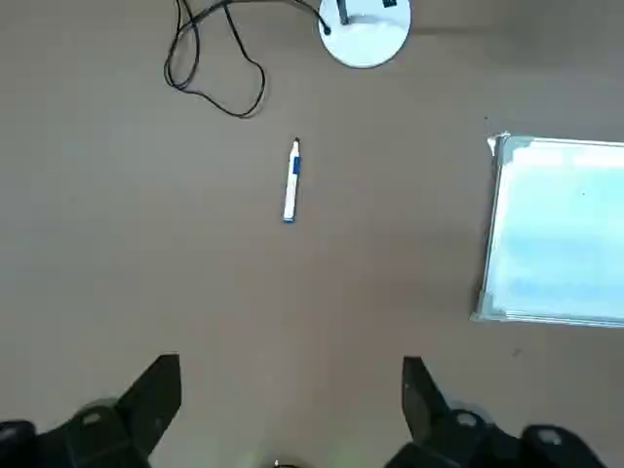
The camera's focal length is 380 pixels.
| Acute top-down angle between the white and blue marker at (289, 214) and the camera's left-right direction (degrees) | 84 |
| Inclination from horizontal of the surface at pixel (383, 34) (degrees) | 1 |
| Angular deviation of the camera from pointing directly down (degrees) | 7 |
